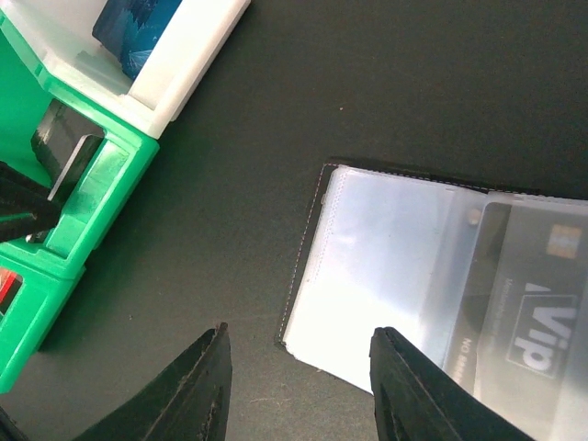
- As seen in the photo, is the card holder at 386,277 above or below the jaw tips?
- Above
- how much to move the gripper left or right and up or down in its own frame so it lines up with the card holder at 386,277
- Right by 39 mm, down by 20 mm
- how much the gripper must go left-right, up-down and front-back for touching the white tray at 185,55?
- Left by 70 mm, up by 68 mm, forward by 169 mm
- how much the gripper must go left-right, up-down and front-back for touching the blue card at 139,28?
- Left by 119 mm, up by 86 mm, forward by 228 mm
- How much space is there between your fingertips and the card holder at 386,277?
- Around 76 mm
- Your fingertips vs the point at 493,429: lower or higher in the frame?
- Higher
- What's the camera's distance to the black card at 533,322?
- Around 128 mm
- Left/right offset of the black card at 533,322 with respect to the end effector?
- Right by 84 mm
